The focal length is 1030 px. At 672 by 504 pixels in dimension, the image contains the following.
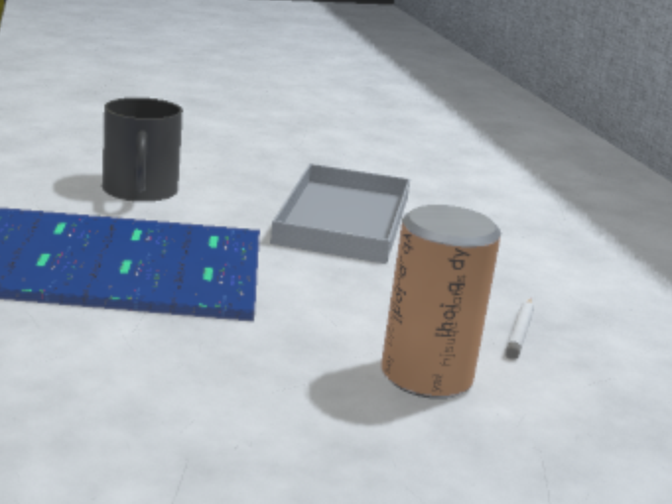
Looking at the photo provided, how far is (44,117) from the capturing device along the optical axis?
1225mm

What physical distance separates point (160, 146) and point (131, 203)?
0.209 feet

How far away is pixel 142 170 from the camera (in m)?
0.952

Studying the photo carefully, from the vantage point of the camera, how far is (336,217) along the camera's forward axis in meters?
1.014

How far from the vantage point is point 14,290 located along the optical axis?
30.68 inches

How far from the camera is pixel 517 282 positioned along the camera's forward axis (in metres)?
0.926

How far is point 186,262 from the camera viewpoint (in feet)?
2.826

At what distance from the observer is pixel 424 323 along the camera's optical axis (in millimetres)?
701

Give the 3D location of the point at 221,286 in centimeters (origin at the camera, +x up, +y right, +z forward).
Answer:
(-2.8, -9.2, 82.8)

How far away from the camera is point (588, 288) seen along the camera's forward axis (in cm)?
93.2

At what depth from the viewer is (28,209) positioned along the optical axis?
95.2cm

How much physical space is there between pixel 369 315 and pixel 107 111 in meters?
0.347

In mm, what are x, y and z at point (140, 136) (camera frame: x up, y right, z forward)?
(109, -184, 955)

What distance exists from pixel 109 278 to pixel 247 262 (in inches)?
4.84

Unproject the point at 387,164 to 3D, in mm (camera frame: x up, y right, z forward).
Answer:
(101, 58, 1195)
